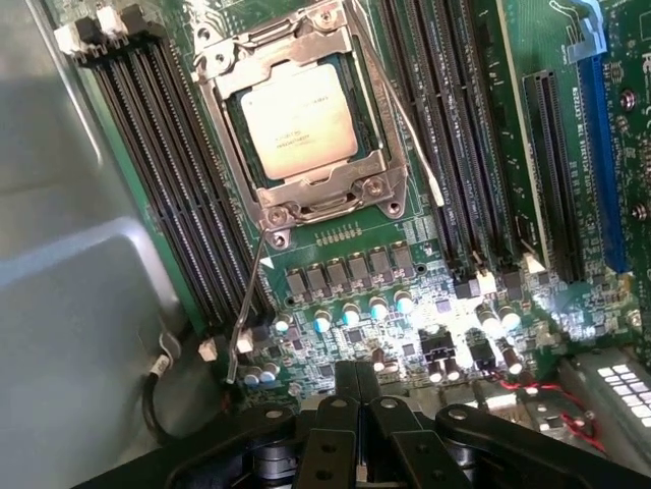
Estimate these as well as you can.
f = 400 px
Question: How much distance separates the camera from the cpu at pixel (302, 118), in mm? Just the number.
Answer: 166

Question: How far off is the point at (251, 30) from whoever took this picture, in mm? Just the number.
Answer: 162

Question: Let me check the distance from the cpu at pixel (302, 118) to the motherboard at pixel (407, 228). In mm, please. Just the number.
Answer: 67

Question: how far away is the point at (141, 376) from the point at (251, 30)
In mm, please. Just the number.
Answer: 156

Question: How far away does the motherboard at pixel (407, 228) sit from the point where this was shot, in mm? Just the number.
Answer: 184

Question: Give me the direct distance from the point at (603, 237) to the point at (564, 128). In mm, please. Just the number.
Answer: 52

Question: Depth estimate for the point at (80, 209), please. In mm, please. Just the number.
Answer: 165

